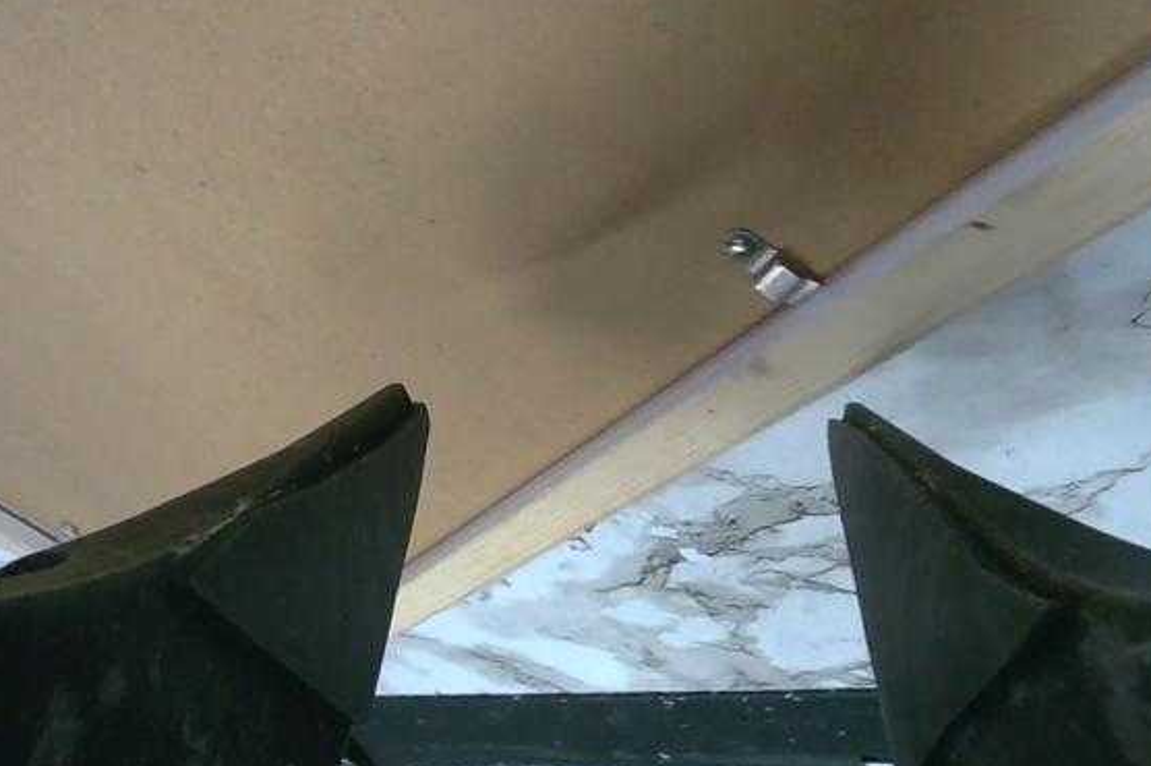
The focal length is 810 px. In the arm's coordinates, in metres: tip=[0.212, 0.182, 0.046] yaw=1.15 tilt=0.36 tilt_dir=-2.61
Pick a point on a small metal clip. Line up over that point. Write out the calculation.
Small metal clip: at (781, 280)
Where the gripper would land: (674, 317)
Error right in the image ≈ 0.023 m
Error up in the image ≈ 0.013 m
Image right, in the arm's axes = (cos(yaw), sin(yaw)) = (cos(1.15), sin(1.15)) = (0.408, 0.913)
Image up, in the arm's axes = (-sin(yaw), cos(yaw)) = (-0.913, 0.408)
Move = error right × image right + error up × image up = 0.023 × (0.408, 0.913) + 0.013 × (-0.913, 0.408) = (-0.002, 0.026) m
New position = tip + move = (0.212, 0.182) + (-0.002, 0.026) = (0.210, 0.208) m
Distance to move = √((-0.002)² + 0.026²) = 0.026 m
Already lined up (within 0.02 m)? 0.026 ≥ 0.02, so no
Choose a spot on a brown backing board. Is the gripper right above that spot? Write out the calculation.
Brown backing board: at (417, 102)
Where the gripper would land: (674, 317)
Error right in the image ≈ -0.050 m
Error up in the image ≈ 0.044 m
Image right, in the arm's axes = (cos(yaw), sin(yaw)) = (cos(1.15), sin(1.15)) = (0.408, 0.913)
Image up, in the arm's axes = (-sin(yaw), cos(yaw)) = (-0.913, 0.408)
Move = error right × image right + error up × image up = -0.050 × (0.408, 0.913) + 0.044 × (-0.913, 0.408) = (-0.061, -0.028) m
New position = tip + move = (0.212, 0.182) + (-0.061, -0.028) = (0.151, 0.154) m
Distance to move = √((-0.061)² + (-0.028)²) = 0.067 m
Lined up (within 0.02 m)? 0.067 ≥ 0.02, so no
